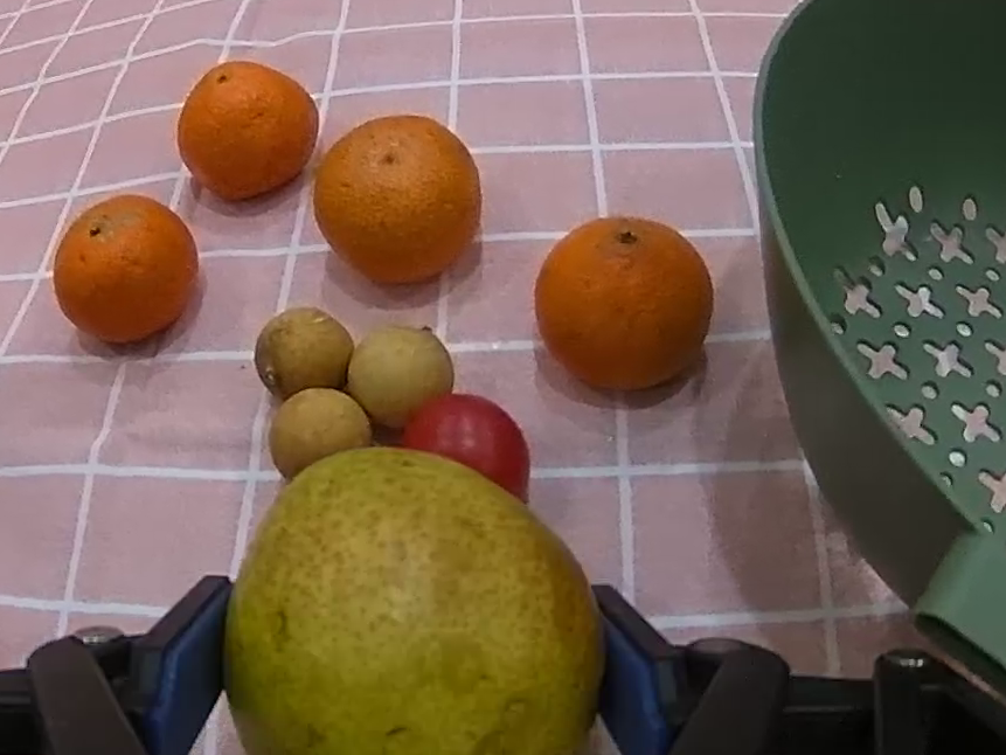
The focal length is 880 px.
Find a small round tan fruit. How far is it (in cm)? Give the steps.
Position in the image: (316, 421)
Edge pixels: (269, 447), (360, 407)
Size in the image = √((360 - 269)² + (447 - 407)²) = 99 px
Real size ≈ 2.5 cm
Distance = focal length × real size / size in the image = 880 × 2.5 / 99 = 22.2 cm
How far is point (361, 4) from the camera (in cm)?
33.6
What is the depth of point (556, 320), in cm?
20.8
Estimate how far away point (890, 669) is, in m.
0.082
